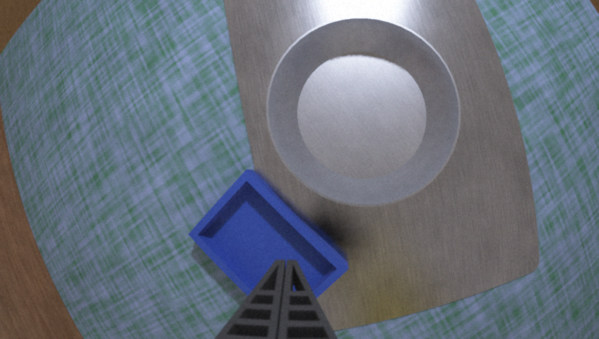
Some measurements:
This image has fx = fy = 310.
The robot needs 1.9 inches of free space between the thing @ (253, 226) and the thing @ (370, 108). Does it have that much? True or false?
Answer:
false
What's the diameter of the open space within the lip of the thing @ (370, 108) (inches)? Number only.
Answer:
5.5
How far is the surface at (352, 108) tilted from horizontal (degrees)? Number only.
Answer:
0
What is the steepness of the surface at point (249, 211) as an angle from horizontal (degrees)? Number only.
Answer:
0
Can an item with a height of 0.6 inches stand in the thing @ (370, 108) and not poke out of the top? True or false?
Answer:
true
